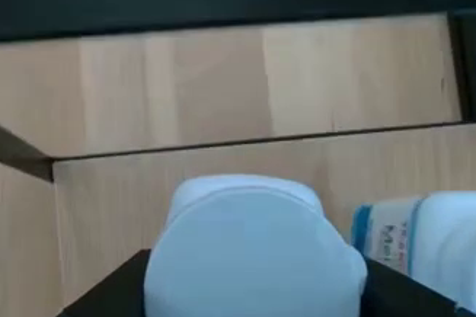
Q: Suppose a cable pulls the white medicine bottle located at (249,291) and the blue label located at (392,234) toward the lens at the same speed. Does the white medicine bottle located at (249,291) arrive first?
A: yes
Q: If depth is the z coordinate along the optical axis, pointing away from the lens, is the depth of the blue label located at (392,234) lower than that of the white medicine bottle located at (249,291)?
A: no
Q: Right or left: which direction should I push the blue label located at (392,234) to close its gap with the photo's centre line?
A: left
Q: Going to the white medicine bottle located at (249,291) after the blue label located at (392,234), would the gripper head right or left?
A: left
